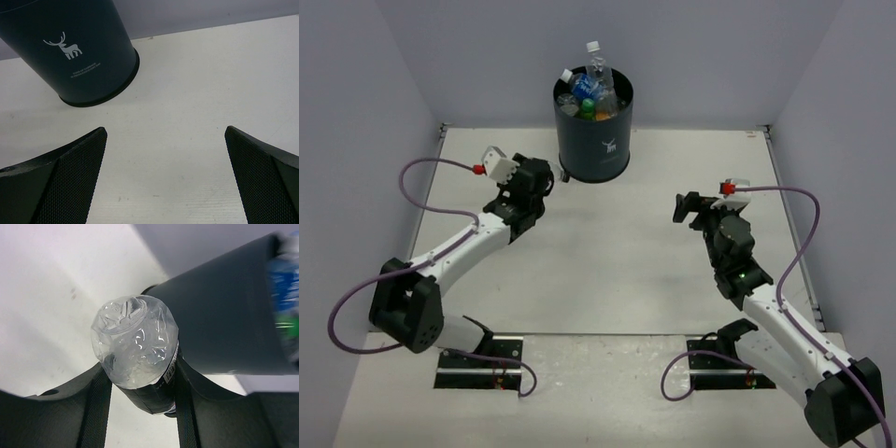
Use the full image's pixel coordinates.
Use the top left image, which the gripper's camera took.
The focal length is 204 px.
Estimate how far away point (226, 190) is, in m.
0.308
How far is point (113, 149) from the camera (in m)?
0.392
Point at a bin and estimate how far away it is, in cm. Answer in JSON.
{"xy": [76, 43], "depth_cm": 35.5}
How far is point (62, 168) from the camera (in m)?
0.088
